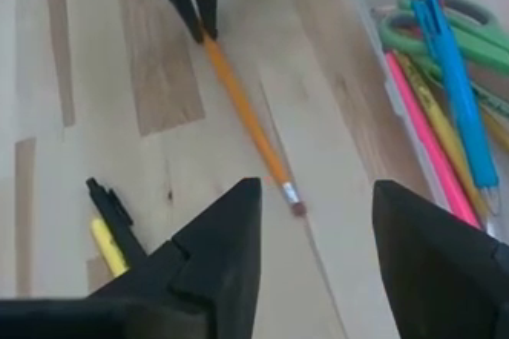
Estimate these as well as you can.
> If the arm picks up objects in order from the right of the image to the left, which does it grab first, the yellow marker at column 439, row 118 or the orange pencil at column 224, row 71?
the yellow marker
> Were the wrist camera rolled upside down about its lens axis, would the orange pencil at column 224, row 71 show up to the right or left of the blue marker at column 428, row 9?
right
